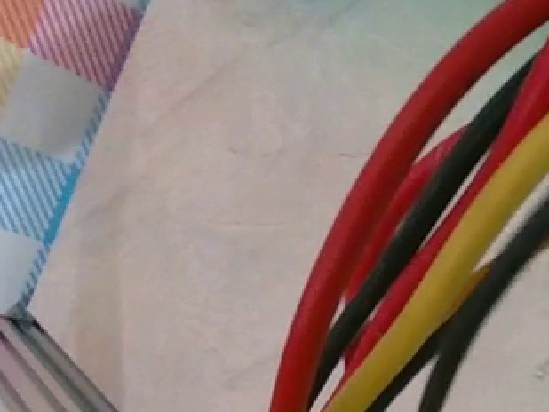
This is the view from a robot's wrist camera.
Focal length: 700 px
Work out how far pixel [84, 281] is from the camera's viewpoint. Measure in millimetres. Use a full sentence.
Pixel [84, 281] has a depth from the camera of 613 millimetres.

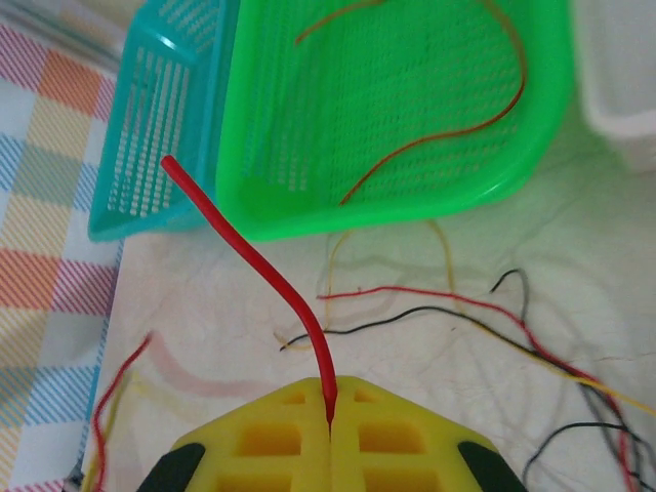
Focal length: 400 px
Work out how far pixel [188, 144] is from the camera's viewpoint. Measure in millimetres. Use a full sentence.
Pixel [188, 144] has a depth from the camera of 596 millimetres.

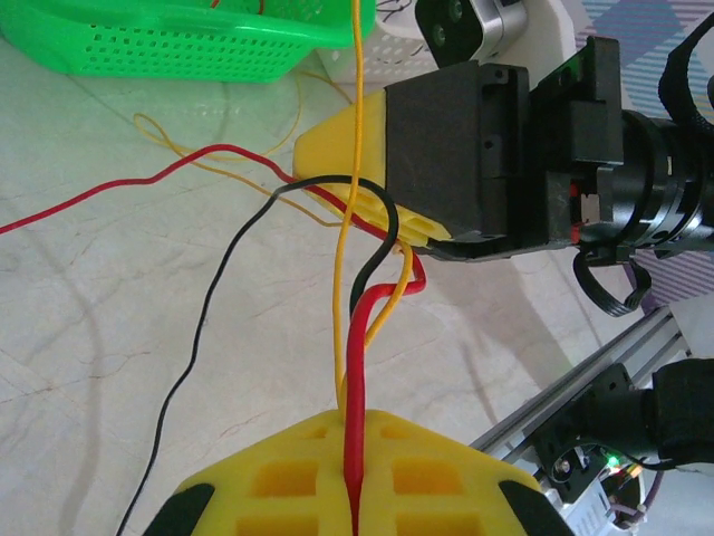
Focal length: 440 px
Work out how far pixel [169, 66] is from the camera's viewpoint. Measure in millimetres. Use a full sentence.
Pixel [169, 66] has a depth from the camera of 290 millimetres.

